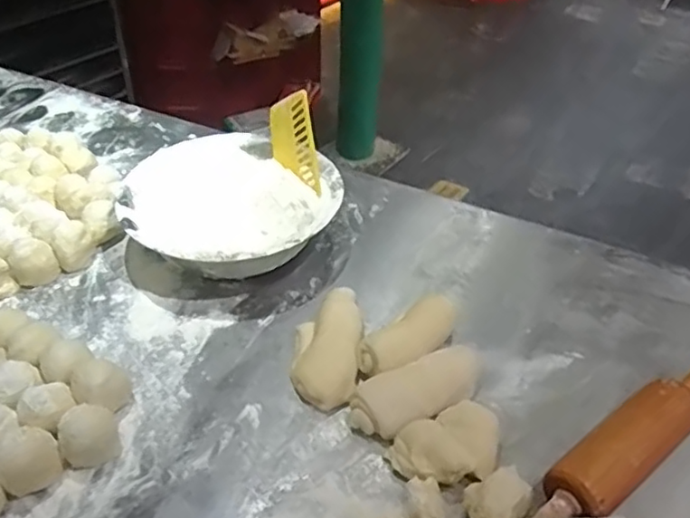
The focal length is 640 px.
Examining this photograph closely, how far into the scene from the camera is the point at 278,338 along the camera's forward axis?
707 millimetres

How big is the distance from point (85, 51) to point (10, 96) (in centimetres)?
89.7

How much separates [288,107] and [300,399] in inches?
15.48

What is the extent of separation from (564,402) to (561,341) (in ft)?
0.268

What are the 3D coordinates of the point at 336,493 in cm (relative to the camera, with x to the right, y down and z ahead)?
(-0.8, 20.8, 57.1)

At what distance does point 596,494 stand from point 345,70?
2025mm

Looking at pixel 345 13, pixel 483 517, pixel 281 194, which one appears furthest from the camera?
pixel 345 13

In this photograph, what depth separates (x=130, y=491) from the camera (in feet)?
1.837

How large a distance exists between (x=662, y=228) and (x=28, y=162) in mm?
1978

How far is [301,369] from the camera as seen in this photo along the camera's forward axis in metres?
0.654

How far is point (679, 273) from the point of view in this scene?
82.2cm

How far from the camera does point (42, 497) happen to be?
550mm

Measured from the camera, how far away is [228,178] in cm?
85.4

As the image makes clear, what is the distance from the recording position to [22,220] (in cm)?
79.2

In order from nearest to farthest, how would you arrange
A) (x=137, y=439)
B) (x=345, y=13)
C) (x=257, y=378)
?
1. (x=137, y=439)
2. (x=257, y=378)
3. (x=345, y=13)

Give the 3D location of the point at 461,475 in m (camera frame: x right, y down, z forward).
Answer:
(0.101, 0.190, 0.572)

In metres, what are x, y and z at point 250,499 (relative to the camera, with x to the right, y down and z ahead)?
(-0.084, 0.213, 0.562)

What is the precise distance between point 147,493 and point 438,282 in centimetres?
41.8

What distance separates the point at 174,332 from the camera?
71.0cm

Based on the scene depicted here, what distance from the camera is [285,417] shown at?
627mm

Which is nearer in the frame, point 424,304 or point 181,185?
point 424,304

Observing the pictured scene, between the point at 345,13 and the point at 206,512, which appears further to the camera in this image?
the point at 345,13

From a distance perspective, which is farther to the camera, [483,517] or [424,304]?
[424,304]
